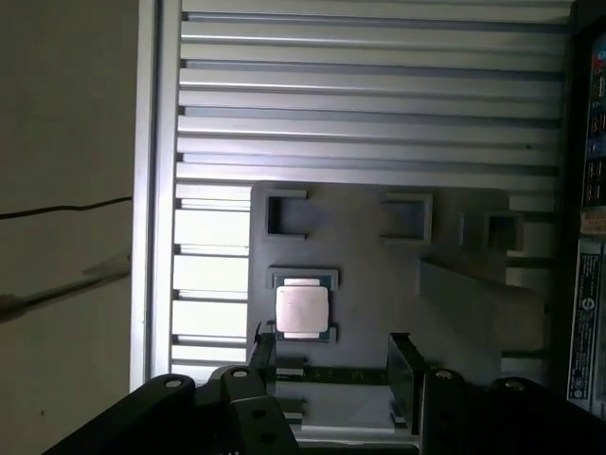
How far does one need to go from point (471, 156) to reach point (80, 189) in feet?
3.865

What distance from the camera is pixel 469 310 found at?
0.204m

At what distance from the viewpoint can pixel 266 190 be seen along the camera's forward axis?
278 mm

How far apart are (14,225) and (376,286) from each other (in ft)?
4.186

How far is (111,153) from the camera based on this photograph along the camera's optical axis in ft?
3.757

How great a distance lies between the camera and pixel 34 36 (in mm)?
1135

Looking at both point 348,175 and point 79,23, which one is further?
point 79,23

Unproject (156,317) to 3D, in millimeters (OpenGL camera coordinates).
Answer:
(-129, -74, -327)

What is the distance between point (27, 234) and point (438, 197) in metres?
1.286

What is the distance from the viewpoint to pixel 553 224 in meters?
0.317

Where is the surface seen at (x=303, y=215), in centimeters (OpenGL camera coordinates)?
(0.0, 1.4, -31.4)

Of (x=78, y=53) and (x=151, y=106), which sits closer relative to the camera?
(x=151, y=106)

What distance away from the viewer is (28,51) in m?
1.136

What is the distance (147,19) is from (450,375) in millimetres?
352

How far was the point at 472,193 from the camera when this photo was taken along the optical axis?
1.027 feet

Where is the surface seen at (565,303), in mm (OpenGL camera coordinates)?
(215, -59, -304)

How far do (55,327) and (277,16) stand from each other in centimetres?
124.0

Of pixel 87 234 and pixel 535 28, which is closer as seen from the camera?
pixel 535 28

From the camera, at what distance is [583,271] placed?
0.299 m

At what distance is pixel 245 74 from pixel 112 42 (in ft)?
3.525

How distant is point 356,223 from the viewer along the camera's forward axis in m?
0.314
